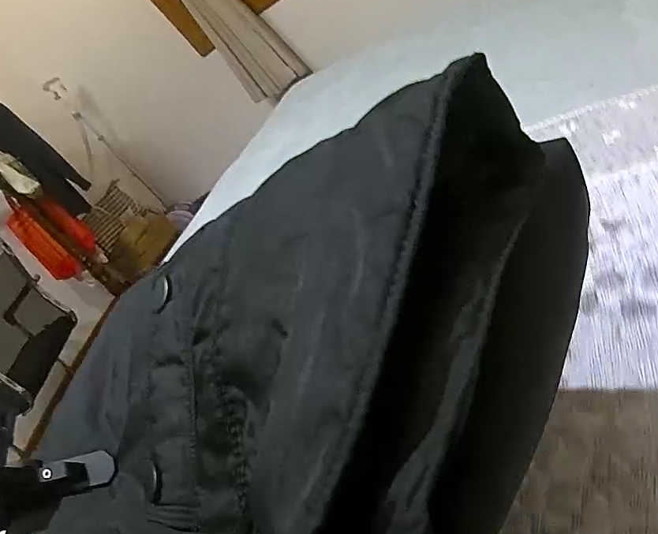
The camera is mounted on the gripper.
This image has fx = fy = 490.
Please identify which of pixel x=286, y=140 and pixel x=637, y=342 is nearest the camera. Between pixel x=286, y=140 and pixel x=637, y=342, the one that comes first in depth is pixel x=637, y=342.
Length of the straight line joining pixel x=165, y=244 and pixel x=637, y=342? Round it. The estimated distance from pixel x=637, y=342 to pixel x=165, y=244 is 9 ft.
Pixel x=165, y=244 — depth? Round it. The camera depth at pixel x=165, y=244 is 9 ft.
Along the optical axis, what's the offset from pixel x=401, y=10 to pixel x=142, y=200? Round it. The camera's distance to pixel x=142, y=200 is greater than its distance to pixel x=401, y=10 by 3 ft.
